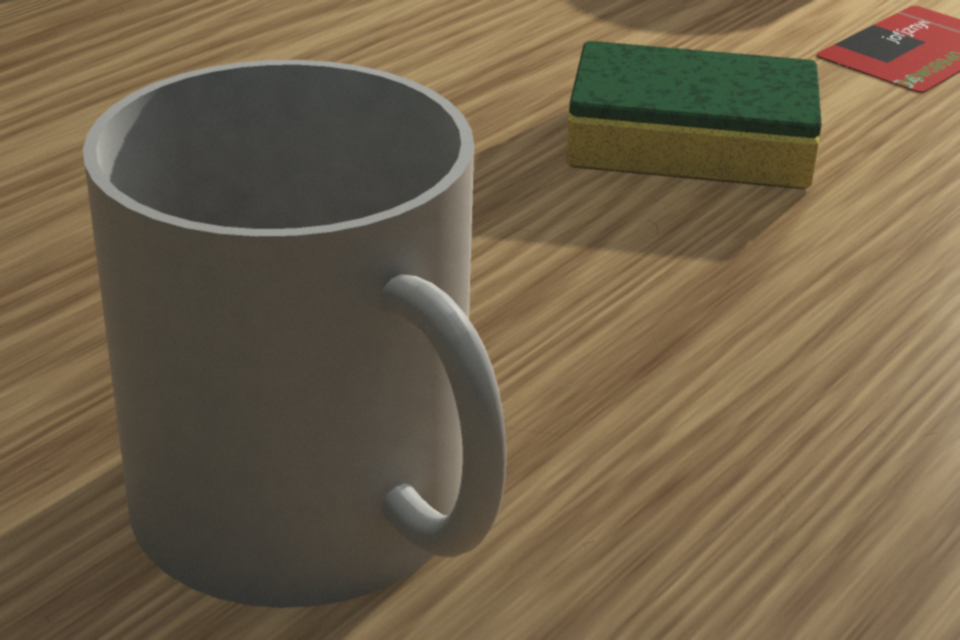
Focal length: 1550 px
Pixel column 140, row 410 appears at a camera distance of 37 centimeters.
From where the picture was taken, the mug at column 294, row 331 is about 34 centimeters away.
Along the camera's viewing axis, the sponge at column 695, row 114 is 57 centimeters out.
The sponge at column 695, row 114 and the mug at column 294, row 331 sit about 27 centimeters from each other.
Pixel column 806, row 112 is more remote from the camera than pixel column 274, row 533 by 20 centimeters.
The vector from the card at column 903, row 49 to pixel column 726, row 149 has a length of 16 centimeters.
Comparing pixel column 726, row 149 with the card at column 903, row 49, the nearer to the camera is pixel column 726, row 149.
